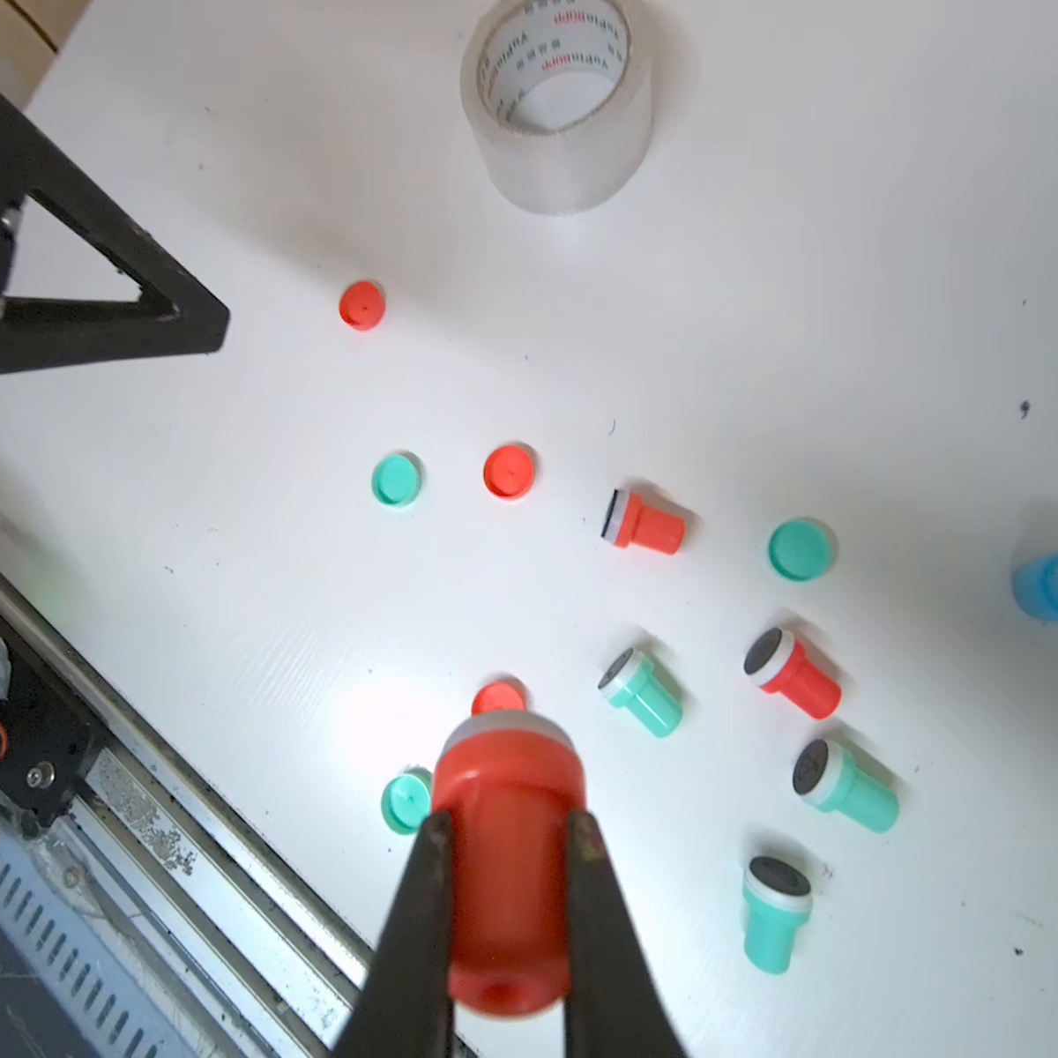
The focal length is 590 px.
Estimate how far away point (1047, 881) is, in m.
0.236
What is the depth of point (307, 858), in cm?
30.9
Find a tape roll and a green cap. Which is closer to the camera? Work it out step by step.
Tape roll: pixel (555, 78), depth ~ 34.6 cm
Green cap: pixel (802, 545), depth ~ 27.7 cm
Depths: 27.7 < 34.6
Closer: green cap
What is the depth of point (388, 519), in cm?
32.9
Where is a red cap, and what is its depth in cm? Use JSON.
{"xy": [361, 302], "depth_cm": 35.6}
